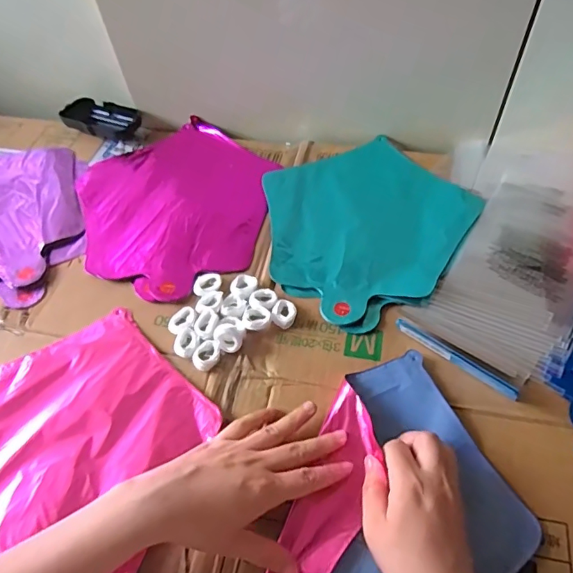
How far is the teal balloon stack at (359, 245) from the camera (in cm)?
53.5
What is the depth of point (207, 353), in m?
0.435
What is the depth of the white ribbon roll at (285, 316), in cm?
46.6
